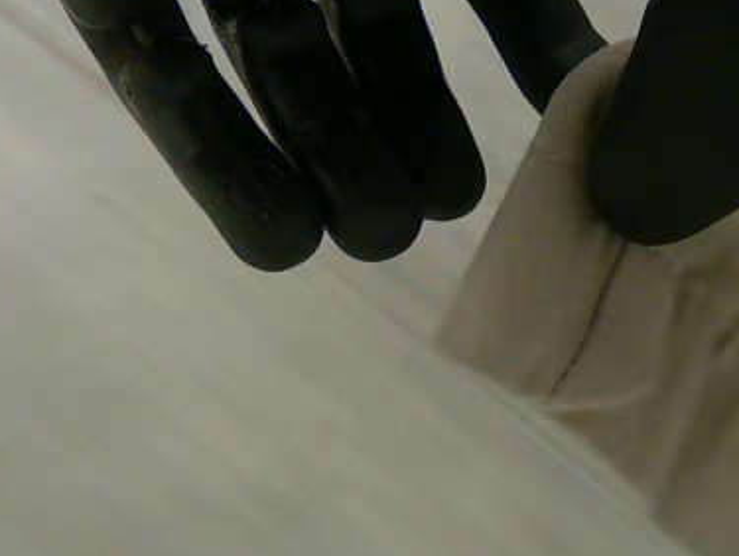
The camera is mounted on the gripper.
The distance from the camera to the spot at pixel (52,208) comes out to twenty-two inches.
The segment joining the spot at pixel (48,385) and the spot at pixel (381,537) has a length of ten inches.
The spot at pixel (48,385) has a depth from the camera of twenty-one inches.
In camera coordinates, the spot at pixel (24,97) has a depth of twenty-three inches.
Measured point to point, the spot at pixel (438,555) and the spot at pixel (69,495) are ten inches apart.
